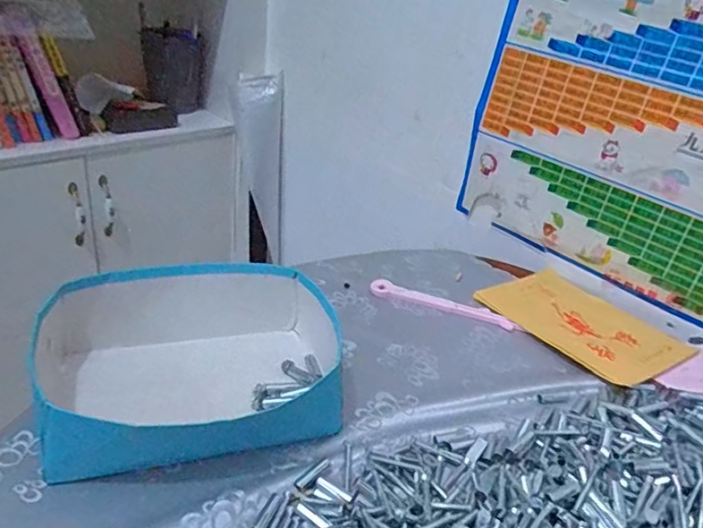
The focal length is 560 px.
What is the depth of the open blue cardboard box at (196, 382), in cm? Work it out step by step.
Edges: (31, 386), (340, 336)
Actual size ≈ 34.2 cm
Size in the image = √((340 - 31)² + (386 - 336)²) = 313 px
Depth = focal length · actual size / size in the image = 560 · 34.2 / 313 = 61.2 cm
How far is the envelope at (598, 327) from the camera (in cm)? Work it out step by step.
Edges: (473, 294), (697, 352)
Actual size ≈ 34.0 cm
Size in the image = √((697 - 473)² + (352 - 294)²) = 231 px
Depth = focal length · actual size / size in the image = 560 · 34.0 / 231 = 82.4 cm
